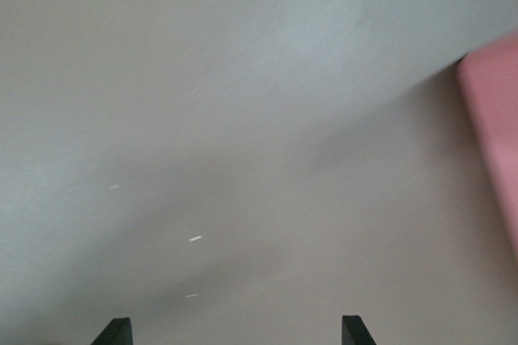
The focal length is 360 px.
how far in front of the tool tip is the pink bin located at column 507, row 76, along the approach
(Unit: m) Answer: 0.109 m.
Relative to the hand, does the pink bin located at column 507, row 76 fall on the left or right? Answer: Right.
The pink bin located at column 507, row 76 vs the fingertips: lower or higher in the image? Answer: Higher.
